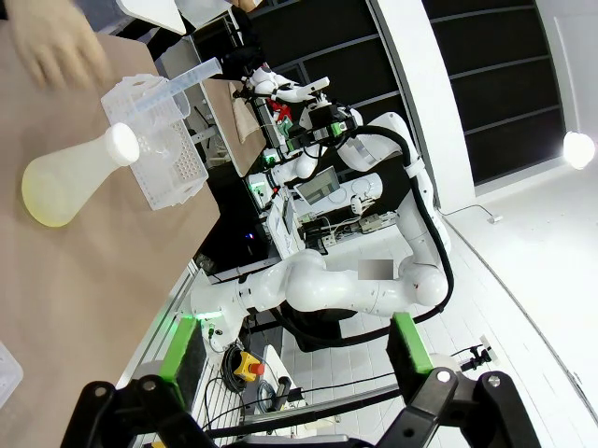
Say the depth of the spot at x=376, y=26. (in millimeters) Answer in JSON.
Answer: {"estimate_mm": 4229}
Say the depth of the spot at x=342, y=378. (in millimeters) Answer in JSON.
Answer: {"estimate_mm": 2735}
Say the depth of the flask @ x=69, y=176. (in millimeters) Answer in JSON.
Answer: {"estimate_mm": 347}
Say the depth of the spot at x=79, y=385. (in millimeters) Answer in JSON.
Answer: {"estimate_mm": 336}
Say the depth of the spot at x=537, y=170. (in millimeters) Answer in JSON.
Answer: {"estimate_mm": 4482}
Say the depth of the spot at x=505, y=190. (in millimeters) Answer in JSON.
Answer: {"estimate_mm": 4516}
